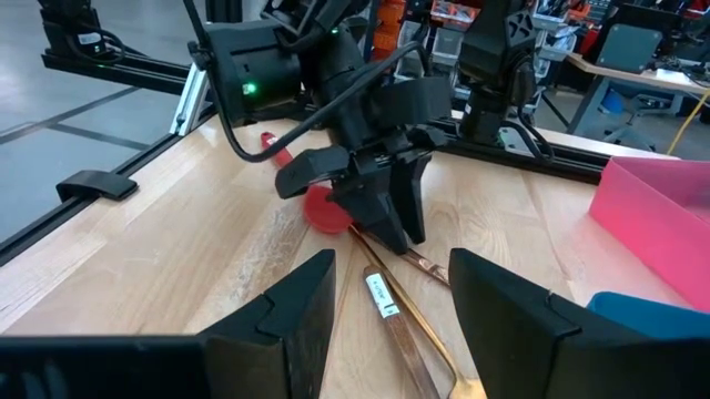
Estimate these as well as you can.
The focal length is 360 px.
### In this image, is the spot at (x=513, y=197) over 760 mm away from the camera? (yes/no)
No

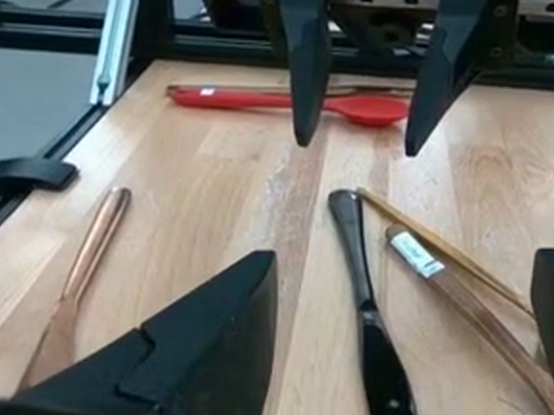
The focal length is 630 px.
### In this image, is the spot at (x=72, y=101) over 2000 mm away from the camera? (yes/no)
Yes

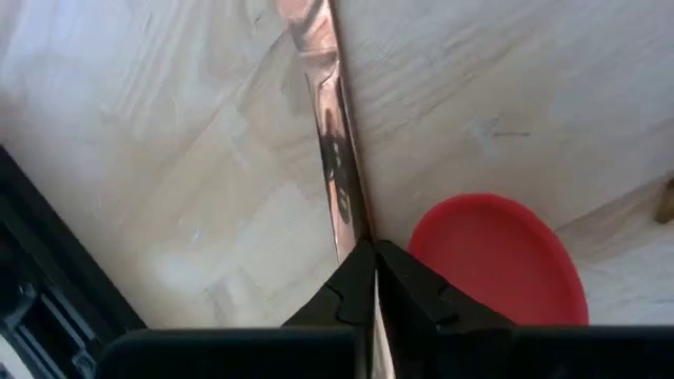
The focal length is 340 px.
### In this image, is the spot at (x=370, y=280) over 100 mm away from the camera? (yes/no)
No

